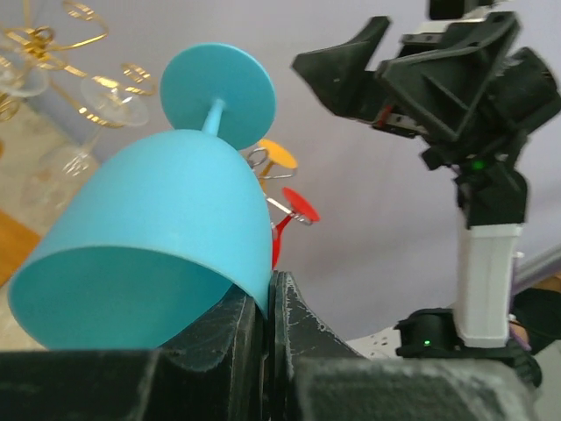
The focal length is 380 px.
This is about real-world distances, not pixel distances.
pixel (x=253, y=374) to pixel (x=500, y=337) dist	0.462 m
pixel (x=483, y=203) to pixel (x=396, y=162) straight line	0.365 m
spatial distance pixel (x=336, y=170) to pixel (x=550, y=25)	0.415 m
depth reading for pixel (x=336, y=170)	0.766 m
viewer distance to pixel (x=253, y=374)	0.091 m
